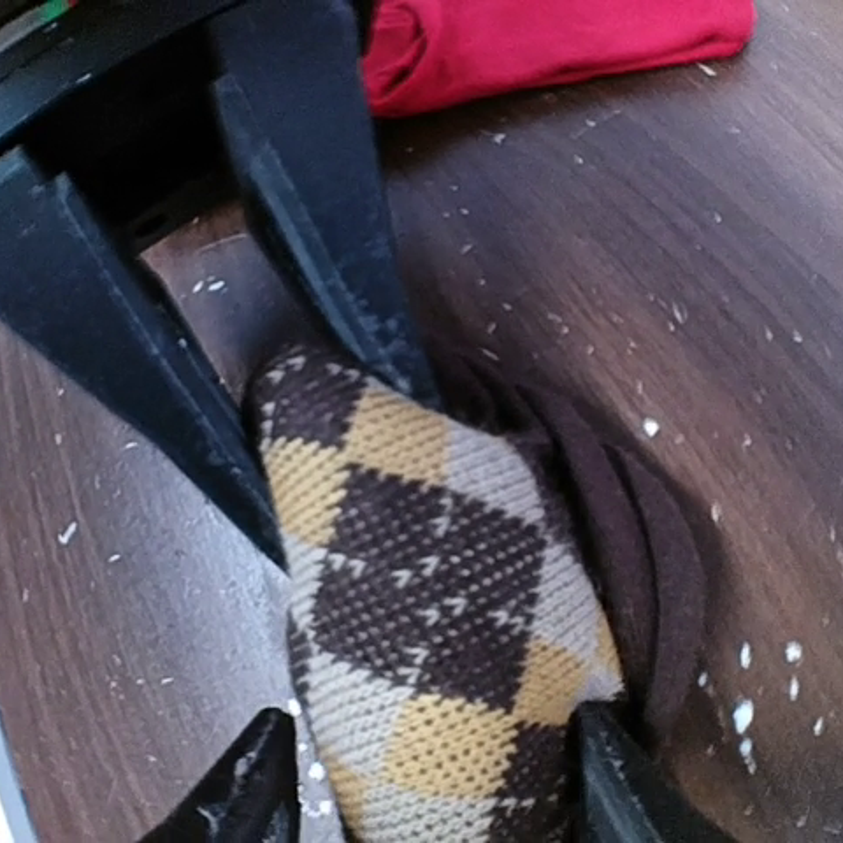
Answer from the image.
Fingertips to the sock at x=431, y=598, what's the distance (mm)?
Roughly 39 mm.

